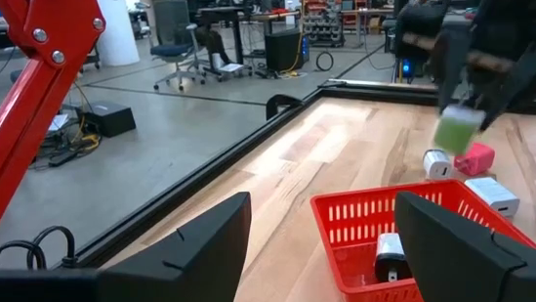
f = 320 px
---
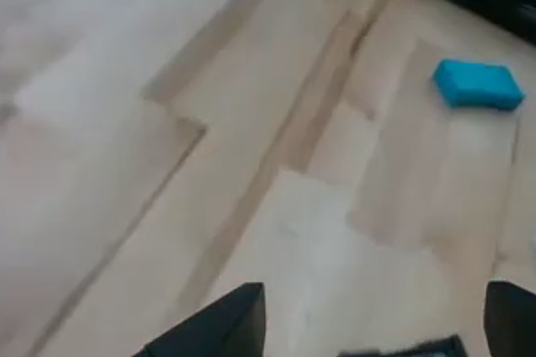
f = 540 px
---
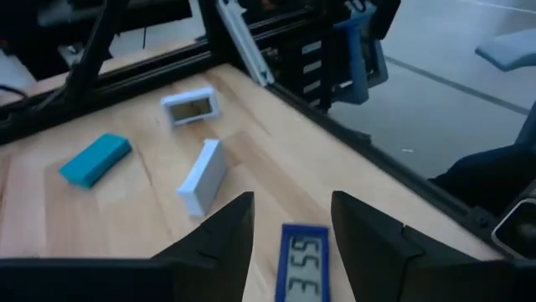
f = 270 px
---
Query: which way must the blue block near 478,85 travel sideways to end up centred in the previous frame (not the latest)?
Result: Left
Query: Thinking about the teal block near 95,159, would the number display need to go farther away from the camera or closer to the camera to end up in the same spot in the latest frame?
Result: Farther
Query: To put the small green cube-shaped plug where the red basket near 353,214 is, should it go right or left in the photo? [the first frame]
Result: Left
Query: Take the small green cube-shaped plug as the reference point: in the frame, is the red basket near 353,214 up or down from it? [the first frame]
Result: Down
